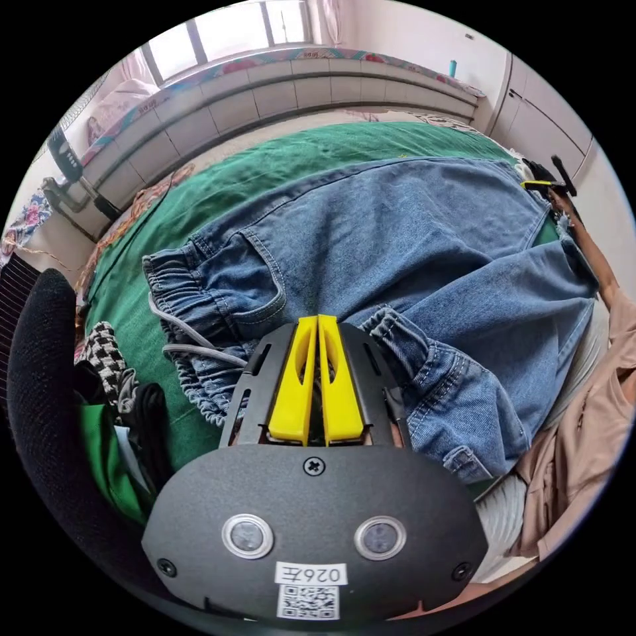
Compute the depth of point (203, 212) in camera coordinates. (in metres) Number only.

0.345

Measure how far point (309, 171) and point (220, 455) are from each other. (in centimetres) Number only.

53.0

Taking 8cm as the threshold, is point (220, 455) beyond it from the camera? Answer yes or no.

No.

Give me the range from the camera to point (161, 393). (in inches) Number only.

9.3

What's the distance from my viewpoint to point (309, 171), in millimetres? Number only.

369

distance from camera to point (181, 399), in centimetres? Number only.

23.9

